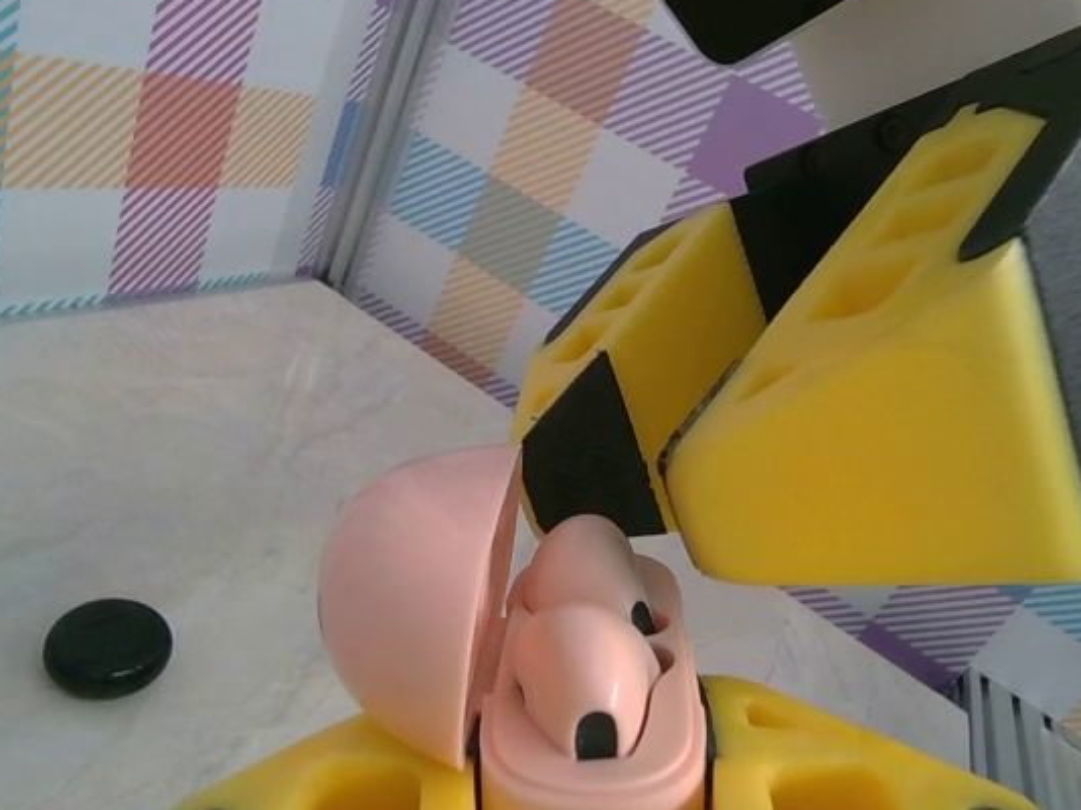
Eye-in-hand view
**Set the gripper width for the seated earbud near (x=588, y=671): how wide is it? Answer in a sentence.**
My estimate is 0.5 inches.

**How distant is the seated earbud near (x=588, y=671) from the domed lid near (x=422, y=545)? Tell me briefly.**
Best guess: 0.7 inches.

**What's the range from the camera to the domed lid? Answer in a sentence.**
The domed lid sits about 2.6 inches away.

